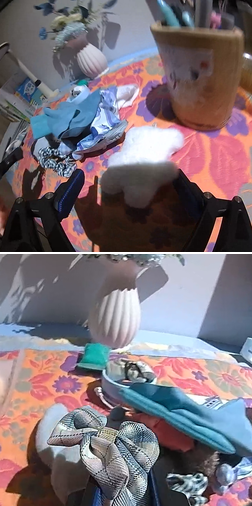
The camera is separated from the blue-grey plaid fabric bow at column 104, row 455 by 10.2 centimeters.
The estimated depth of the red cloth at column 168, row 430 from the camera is 18.9 centimeters.
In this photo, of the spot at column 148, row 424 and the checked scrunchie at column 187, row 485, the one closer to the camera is the checked scrunchie at column 187, row 485.
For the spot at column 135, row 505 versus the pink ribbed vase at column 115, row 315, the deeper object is the pink ribbed vase at column 115, row 315.
